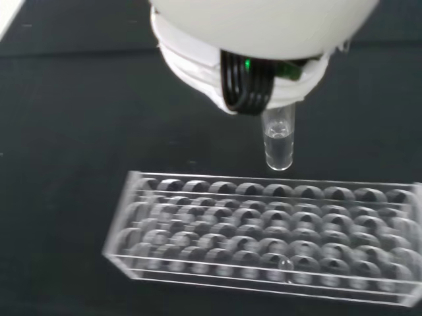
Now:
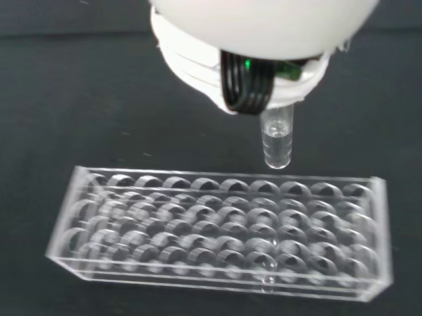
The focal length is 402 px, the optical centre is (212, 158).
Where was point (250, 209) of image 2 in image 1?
[292, 213]
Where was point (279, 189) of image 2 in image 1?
[321, 195]
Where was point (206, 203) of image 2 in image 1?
[249, 207]
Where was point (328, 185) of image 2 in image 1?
[370, 191]
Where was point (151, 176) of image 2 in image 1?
[197, 182]
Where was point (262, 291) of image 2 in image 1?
[305, 294]
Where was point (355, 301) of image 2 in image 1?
[398, 306]
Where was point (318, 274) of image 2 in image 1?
[361, 278]
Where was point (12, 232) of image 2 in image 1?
[71, 231]
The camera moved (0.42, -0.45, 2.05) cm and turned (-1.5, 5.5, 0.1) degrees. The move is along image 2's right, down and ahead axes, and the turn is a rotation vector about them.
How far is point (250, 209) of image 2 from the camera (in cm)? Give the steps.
Match in image 1: (292, 213)
Lens distortion: small
Without the rotation = (292, 213) rotated by (1.5, -5.5, -0.1) degrees = (252, 201)
Shift in y = 201 − 209 = -8 px, too small to triangulate
Depth ≈ 37.9 cm
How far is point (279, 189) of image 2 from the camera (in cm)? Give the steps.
Match in image 1: (321, 195)
Lens distortion: small
Without the rotation = (321, 195) rotated by (1.5, -5.5, -0.1) degrees = (280, 184)
Shift in y = 184 − 189 = -5 px, too small to triangulate
Depth ≈ 38.4 cm
